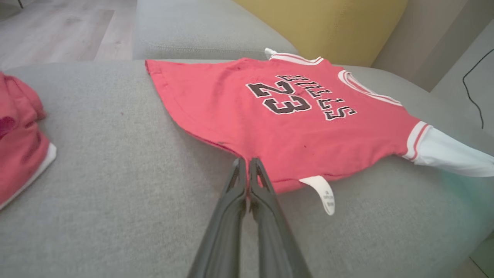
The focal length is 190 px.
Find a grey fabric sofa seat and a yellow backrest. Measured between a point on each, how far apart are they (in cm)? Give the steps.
Grey fabric sofa seat: at (187, 29), depth ≈ 57.0 cm
Yellow backrest: at (338, 30), depth ≈ 61.7 cm
Offset in the image plane ≈ 48.9 cm
Depth offset = 61.7 - 57.0 = 4.7 cm
Straight-line distance = √(offset in the image plane² + depth offset²) = √(48.9² + 4.7²) = 49.1 cm
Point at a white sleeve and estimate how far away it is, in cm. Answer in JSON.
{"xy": [443, 153], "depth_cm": 23.9}
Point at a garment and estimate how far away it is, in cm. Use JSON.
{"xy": [283, 109], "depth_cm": 26.6}
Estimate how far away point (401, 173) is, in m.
0.252
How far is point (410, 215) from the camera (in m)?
0.217
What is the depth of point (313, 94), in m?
0.317
